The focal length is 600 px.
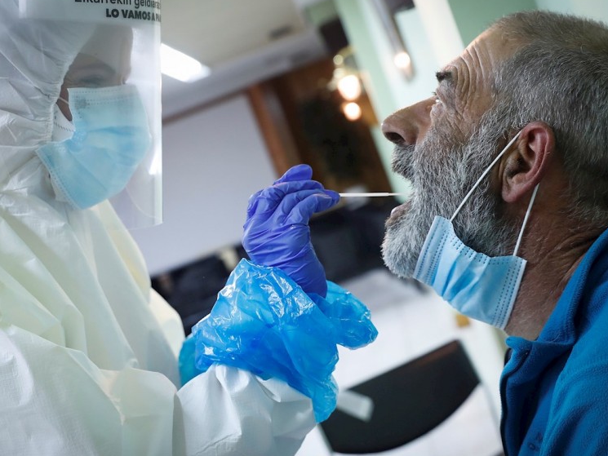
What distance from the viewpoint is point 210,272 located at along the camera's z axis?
7920 millimetres

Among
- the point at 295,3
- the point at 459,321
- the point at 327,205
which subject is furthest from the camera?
the point at 295,3

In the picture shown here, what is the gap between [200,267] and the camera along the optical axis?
8.36 m

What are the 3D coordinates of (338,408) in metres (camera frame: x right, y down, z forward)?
(0.13, 0.70, 2.30)

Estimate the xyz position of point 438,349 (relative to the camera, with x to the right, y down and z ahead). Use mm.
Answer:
(534, 483, 2365)

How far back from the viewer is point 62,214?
4.29 ft

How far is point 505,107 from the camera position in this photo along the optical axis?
3.49 ft

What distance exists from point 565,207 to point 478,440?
243cm

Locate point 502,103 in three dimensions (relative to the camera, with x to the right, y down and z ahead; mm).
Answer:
(353, -222, 1066)

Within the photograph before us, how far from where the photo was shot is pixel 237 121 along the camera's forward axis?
898cm

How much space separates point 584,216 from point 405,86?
209 centimetres

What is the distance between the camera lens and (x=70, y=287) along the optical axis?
4.10 feet

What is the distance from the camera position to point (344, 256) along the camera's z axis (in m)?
7.63

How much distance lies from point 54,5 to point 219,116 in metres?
7.91

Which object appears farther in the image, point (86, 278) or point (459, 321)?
point (459, 321)

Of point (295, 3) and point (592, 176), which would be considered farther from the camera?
point (295, 3)

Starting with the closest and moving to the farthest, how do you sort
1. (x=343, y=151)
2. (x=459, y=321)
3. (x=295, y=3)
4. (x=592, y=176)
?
(x=592, y=176) → (x=459, y=321) → (x=295, y=3) → (x=343, y=151)

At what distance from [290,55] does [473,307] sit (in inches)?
316

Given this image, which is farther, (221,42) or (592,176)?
(221,42)

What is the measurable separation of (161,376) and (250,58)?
278 inches

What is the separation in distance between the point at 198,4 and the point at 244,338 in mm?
3965

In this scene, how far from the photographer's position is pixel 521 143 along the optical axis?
41.0 inches

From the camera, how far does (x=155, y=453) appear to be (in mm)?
1060
